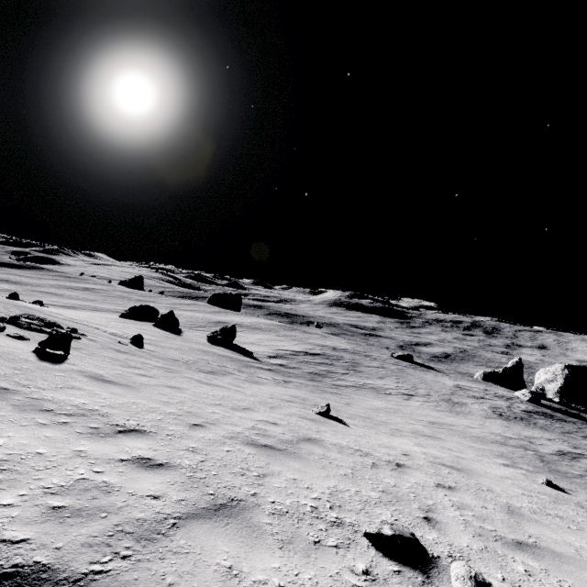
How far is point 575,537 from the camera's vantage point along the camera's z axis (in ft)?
16.8

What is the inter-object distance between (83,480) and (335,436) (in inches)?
258

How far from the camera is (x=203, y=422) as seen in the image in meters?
5.91

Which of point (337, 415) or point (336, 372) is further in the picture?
point (336, 372)

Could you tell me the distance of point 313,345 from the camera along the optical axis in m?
40.4

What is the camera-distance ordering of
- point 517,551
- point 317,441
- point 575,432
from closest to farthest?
1. point 517,551
2. point 317,441
3. point 575,432

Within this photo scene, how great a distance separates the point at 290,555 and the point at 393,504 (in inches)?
104

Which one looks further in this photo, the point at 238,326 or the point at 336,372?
the point at 238,326

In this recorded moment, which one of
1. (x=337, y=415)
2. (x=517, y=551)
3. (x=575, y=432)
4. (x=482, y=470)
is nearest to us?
(x=517, y=551)

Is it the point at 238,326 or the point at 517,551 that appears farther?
the point at 238,326

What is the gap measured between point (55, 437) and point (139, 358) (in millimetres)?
8990

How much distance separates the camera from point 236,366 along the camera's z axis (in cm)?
1838

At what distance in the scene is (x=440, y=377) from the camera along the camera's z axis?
35.0 metres

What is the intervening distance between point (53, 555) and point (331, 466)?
458 centimetres

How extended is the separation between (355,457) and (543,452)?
42.4ft

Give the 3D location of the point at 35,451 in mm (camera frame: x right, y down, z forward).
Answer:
(-2720, 1667, 3092)

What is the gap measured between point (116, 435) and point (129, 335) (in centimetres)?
1644

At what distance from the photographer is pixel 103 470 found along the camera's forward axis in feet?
10.2

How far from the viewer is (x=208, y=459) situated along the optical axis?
4.23 m

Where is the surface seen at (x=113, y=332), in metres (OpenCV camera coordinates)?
(-10.66, 2.31, 17.36)

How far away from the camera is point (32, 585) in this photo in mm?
1691

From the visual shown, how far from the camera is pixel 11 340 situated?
7.71m

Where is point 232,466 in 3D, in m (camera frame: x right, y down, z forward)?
(-0.88, 2.48, 4.21)
